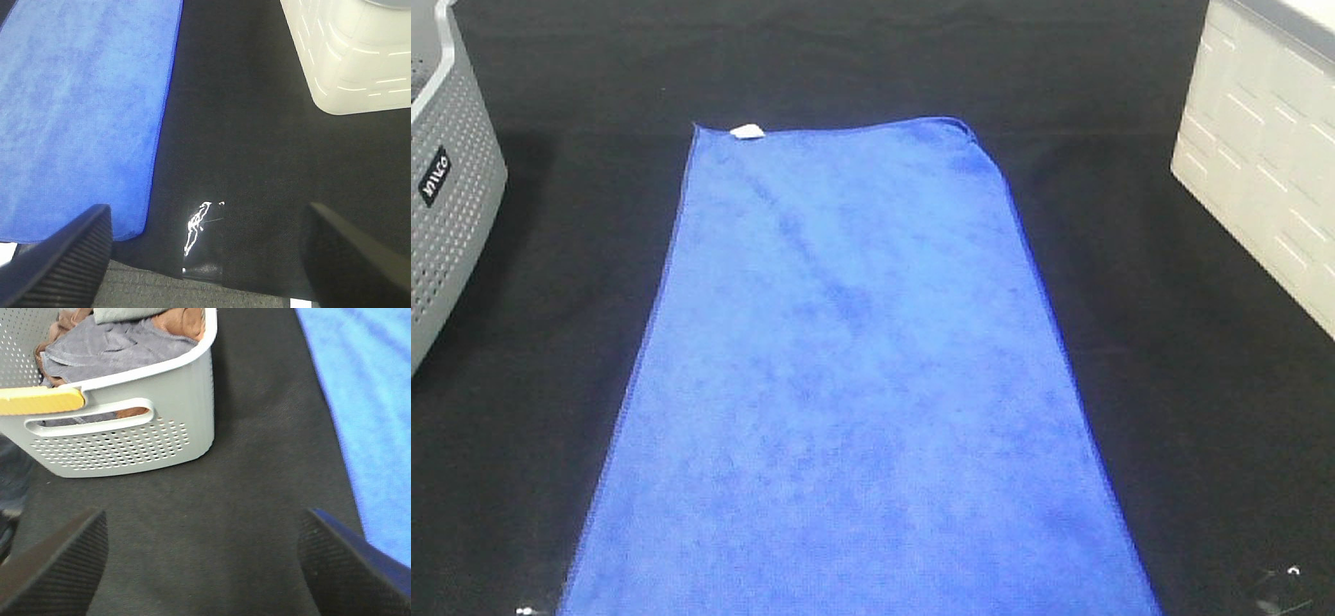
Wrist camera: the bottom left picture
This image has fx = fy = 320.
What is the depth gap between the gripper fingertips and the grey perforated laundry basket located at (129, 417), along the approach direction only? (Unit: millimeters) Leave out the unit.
203
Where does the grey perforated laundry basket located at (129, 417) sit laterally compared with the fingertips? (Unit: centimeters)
left 7.2
